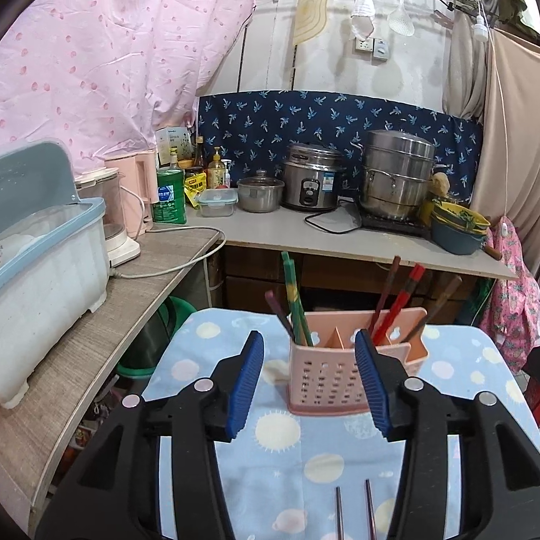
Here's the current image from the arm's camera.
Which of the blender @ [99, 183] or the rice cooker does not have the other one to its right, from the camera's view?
The rice cooker
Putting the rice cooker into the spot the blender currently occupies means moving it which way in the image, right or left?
Left
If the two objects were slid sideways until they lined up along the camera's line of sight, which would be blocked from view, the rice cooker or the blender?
The rice cooker
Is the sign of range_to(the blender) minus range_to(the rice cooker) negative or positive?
Negative
